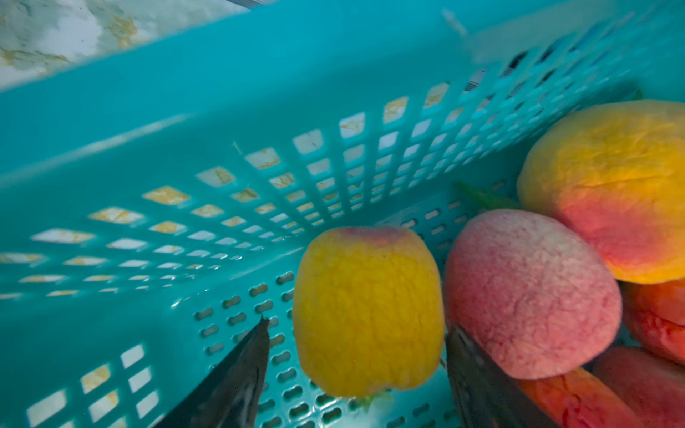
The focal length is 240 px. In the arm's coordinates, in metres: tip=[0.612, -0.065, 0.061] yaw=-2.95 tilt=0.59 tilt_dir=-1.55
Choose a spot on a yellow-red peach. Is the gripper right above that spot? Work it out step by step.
Yellow-red peach: pixel (611, 186)
Going straight down, the gripper lands at: (353, 336)
Gap right in the picture ≈ 0.102 m
Gap up in the picture ≈ 0.056 m
Picture right, in the arm's axes = (cos(yaw), sin(yaw)) = (cos(-2.95), sin(-2.95)) = (-0.982, -0.190)
Picture up, in the arm's axes = (-sin(yaw), cos(yaw)) = (0.190, -0.982)
Move = gap right · picture right + gap up · picture up = 0.102 · (-0.982, -0.190) + 0.056 · (0.190, -0.982) = (-0.090, -0.074) m
Goal = tip + move = (0.612, -0.065) + (-0.090, -0.074) = (0.522, -0.139) m
Length of the move = √((-0.090)² + (-0.074)²) = 0.117 m
Lined up (within 0.02 m)? 0.117 ≥ 0.02, so no
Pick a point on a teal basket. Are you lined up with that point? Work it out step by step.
Teal basket: pixel (222, 111)
Going straight down, the gripper lands at: (353, 336)
Gap right in the picture ≈ -0.030 m
Gap up in the picture ≈ 0.060 m
Picture right, in the arm's axes = (cos(yaw), sin(yaw)) = (cos(-2.95), sin(-2.95)) = (-0.982, -0.190)
Picture up, in the arm's axes = (-sin(yaw), cos(yaw)) = (0.190, -0.982)
Move = gap right · picture right + gap up · picture up = -0.030 · (-0.982, -0.190) + 0.060 · (0.190, -0.982) = (0.041, -0.053) m
Goal = tip + move = (0.612, -0.065) + (0.041, -0.053) = (0.653, -0.118) m
Length of the move = √(0.041² + (-0.053)²) = 0.067 m
Lined up (within 0.02 m)? 0.067 ≥ 0.02, so no
